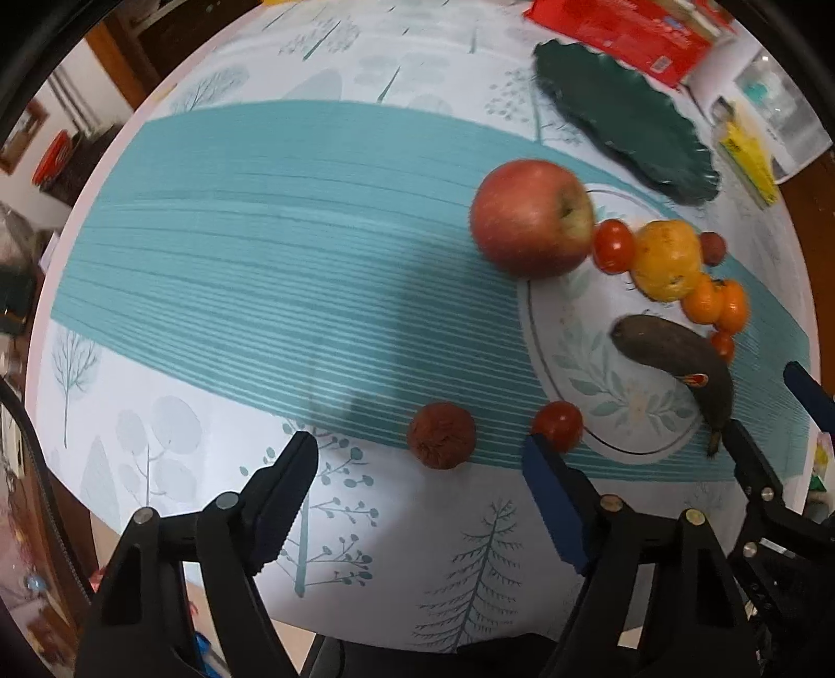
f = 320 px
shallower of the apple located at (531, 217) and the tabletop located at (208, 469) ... apple
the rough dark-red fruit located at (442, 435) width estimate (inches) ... 1.2
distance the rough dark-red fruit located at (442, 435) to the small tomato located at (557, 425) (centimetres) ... 5.9
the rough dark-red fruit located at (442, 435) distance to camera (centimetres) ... 13.7
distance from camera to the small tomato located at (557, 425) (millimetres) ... 145
